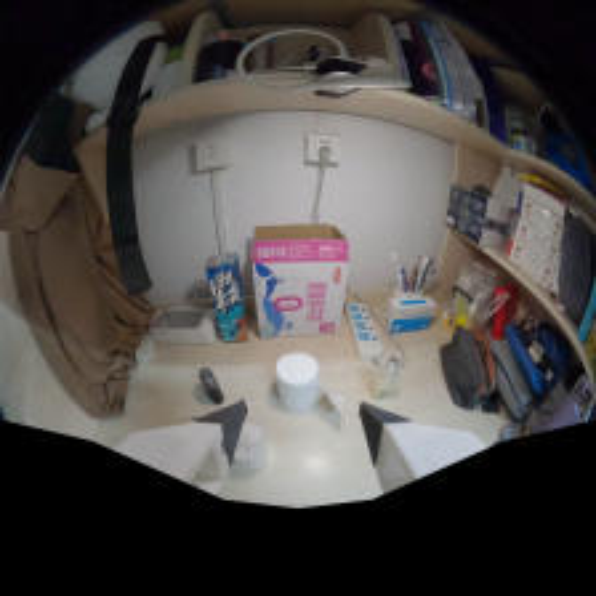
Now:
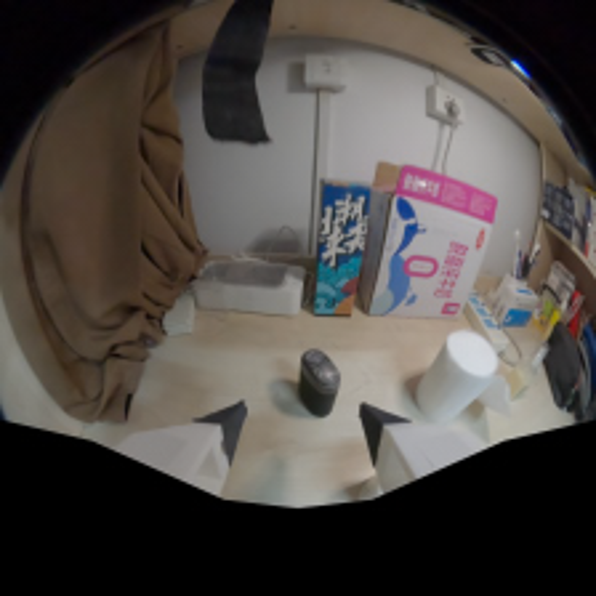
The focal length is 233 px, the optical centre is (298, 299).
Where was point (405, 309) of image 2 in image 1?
[287, 332]
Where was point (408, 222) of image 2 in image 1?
[267, 278]
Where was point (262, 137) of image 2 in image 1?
[148, 285]
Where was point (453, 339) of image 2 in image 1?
[283, 360]
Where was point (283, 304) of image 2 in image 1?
[202, 338]
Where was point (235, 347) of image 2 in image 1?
[176, 367]
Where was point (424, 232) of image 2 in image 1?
[282, 282]
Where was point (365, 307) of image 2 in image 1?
[259, 332]
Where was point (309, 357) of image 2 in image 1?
[202, 372]
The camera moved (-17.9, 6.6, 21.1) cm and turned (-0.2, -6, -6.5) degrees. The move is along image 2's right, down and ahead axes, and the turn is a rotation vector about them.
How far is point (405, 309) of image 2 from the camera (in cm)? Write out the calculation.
Match in image 1: (287, 332)
Lens distortion: too large to triangulate
Estimated depth ≈ 41.5 cm
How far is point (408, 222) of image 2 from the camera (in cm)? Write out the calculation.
Match in image 1: (267, 278)
Lens distortion: too large to triangulate
Estimated depth ≈ 32.0 cm
